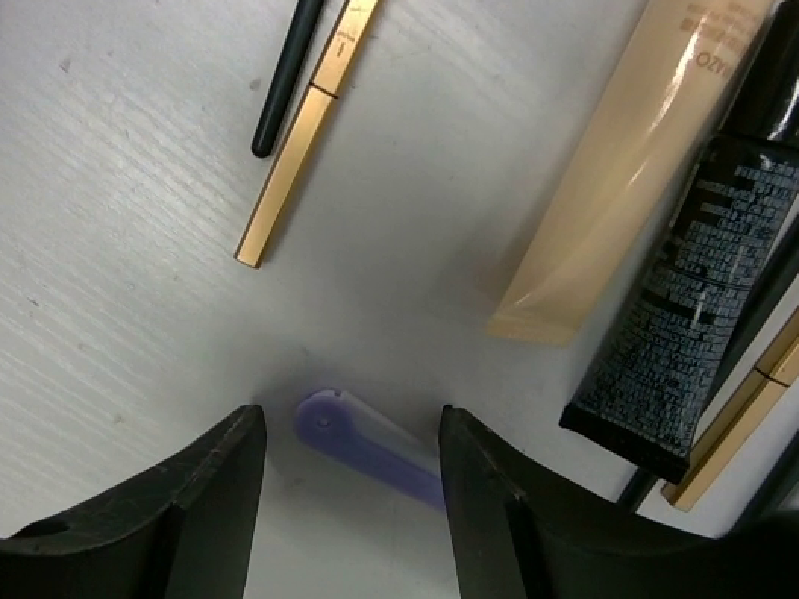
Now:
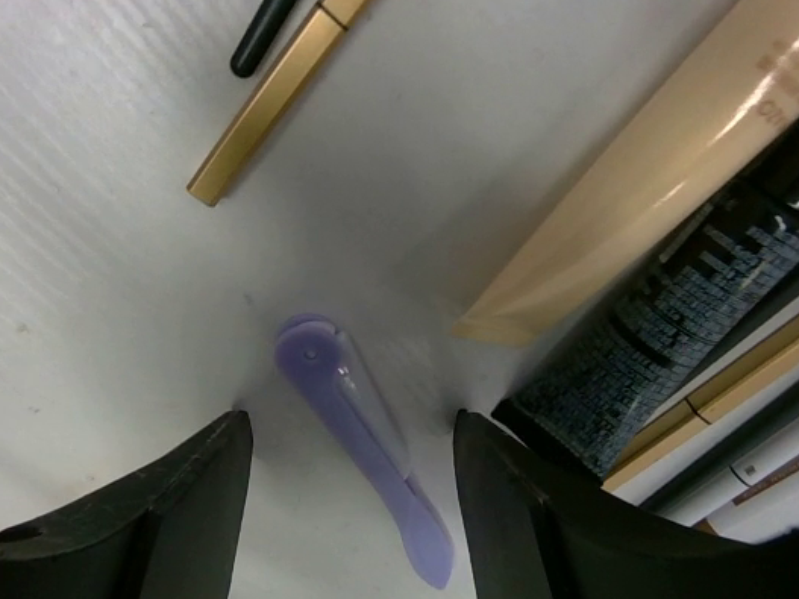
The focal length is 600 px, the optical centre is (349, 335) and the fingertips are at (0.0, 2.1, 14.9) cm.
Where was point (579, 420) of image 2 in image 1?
[642, 401]
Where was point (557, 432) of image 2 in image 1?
[625, 422]
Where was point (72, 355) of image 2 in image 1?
[161, 437]
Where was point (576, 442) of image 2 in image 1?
[647, 425]
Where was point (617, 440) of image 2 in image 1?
[686, 411]
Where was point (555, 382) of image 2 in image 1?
[608, 370]
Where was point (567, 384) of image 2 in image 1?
[619, 367]
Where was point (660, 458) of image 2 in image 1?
[751, 434]
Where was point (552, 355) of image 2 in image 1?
[603, 348]
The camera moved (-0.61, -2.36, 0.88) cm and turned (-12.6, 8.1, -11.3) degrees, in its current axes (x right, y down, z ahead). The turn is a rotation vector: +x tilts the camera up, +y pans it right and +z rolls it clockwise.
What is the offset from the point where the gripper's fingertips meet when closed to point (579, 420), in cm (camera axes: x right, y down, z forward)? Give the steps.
In image 1: (642, 401)
Lens distortion: small
Corrected for the turn = (642, 401) rotated by (12.6, -8.1, 11.3) degrees = (537, 314)
Shift in y = 314 − 420 = -106 px
Pixels from centre = 314 − 335 = -21 px
Depth = (focal length × move down − pixels from centre × move ahead) / shift = (600 × (-2.36) − (-21) × 0.88) / (-106) = (-1416 − (-18.48)) / (-106) = -1397.52 / (-106) = 13.2 cm
Right of the camera = (x − centre x) × depth / focal length = (579 − 349) × 13.2 / 600 = 5.1 cm
Down from the camera = (y − centre y) × depth / focal length = (420 − 335) × 13.2 / 600 = 1.9 cm
From the fingertips = (right, down, depth) − fingertips = (5.1, 1.9, 13.2) − (0.0, 2.1, 14.9) = (5.1, -0.2, -1.7) cm
Would closing now pinch that exact spot? no
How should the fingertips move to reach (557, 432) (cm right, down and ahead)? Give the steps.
In image 1: (625, 422)
Lens distortion: small
Corrected for the turn = (625, 422) rotated by (12.6, -8.1, 11.3) degrees = (517, 330)
Shift in y = 330 − 432 = -102 px
Pixels from centre = 330 − 335 = -5 px
Depth = (focal length × move down − pixels from centre × move ahead) / shift = (600 × (-2.36) − (-5) × 0.88) / (-102) = (-1416 − (-4.4)) / (-102) = -1411.6 / (-102) = 13.8 cm
Right of the camera = (x − centre x) × depth / focal length = (557 − 349) × 13.8 / 600 = 4.8 cm
Down from the camera = (y − centre y) × depth / focal length = (432 − 335) × 13.8 / 600 = 2.2 cm
From the fingertips = (right, down, depth) − fingertips = (4.8, 2.2, 13.8) − (0.0, 2.1, 14.9) = (4.8, 0.1, -1.1) cm
Would closing now pinch that exact spot? maybe
